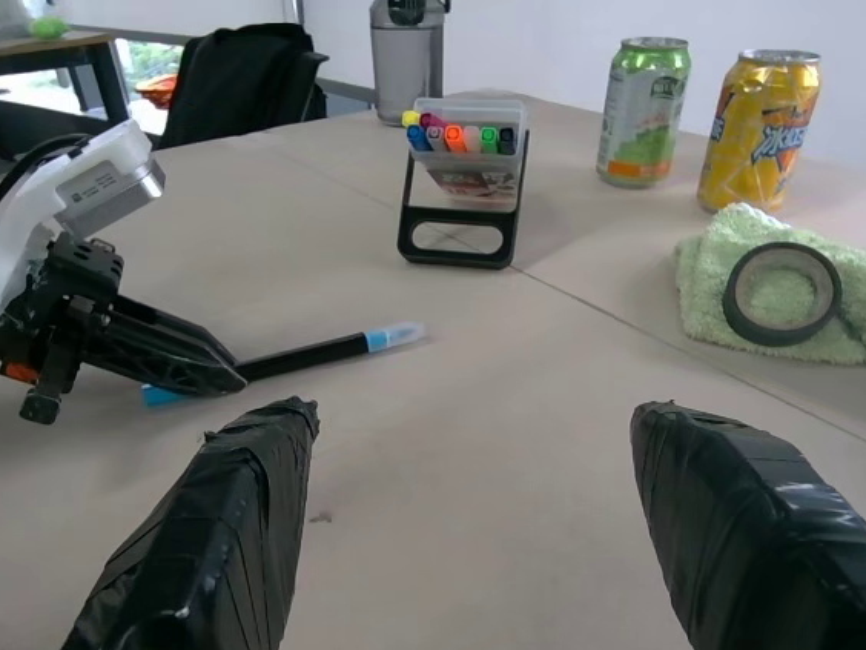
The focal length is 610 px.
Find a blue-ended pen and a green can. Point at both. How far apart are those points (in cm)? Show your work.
Blue-ended pen: pixel (403, 334), depth: about 32.3 cm
Green can: pixel (651, 68), depth: about 45.7 cm
Gap in the image plane: about 28.1 cm
Depth gap = 45.7 - 32.3 = 13.4 cm
Total distance = sqrt(gap in the image plane^2 + depth gap^2) = sqrt(28.1^2 + 13.4^2) = 31.1 cm
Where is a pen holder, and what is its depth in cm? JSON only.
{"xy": [484, 183], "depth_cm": 41.0}
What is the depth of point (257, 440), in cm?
8.0
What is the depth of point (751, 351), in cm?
31.0
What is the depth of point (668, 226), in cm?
44.0
